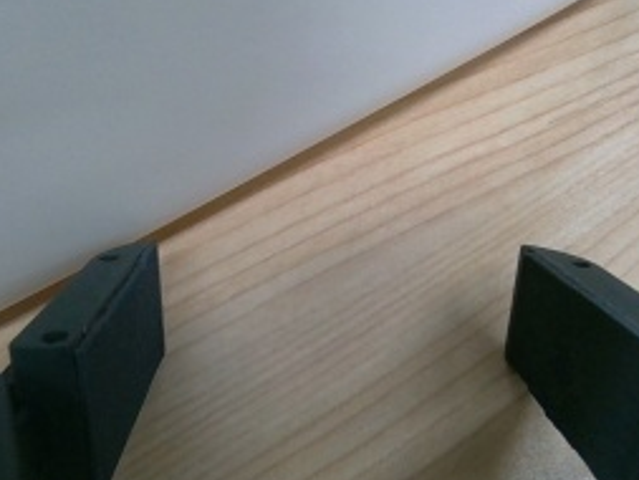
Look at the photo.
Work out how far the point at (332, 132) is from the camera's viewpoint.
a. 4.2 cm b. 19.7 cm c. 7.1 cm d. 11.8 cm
d. 11.8 cm
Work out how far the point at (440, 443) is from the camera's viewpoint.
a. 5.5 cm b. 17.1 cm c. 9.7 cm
c. 9.7 cm
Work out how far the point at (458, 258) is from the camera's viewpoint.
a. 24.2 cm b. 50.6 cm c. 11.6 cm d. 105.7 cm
c. 11.6 cm
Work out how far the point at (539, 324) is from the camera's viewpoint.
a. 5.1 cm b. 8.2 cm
b. 8.2 cm
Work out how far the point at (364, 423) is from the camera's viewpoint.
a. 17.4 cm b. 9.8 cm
b. 9.8 cm
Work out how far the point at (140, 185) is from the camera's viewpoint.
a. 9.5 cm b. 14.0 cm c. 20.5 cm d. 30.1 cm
a. 9.5 cm
